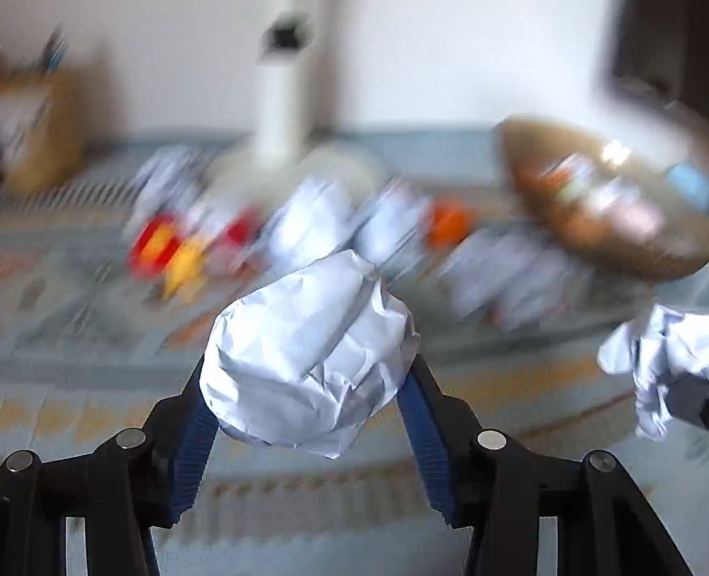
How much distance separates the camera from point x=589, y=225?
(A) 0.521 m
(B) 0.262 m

B

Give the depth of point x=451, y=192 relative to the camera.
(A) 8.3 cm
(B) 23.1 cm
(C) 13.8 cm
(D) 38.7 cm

D

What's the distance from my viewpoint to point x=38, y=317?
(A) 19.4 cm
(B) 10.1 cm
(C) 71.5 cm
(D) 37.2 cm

A

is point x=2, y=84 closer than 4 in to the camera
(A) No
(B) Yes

A

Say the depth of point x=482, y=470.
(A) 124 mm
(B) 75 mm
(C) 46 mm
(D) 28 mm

B

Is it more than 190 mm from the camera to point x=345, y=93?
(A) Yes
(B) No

A

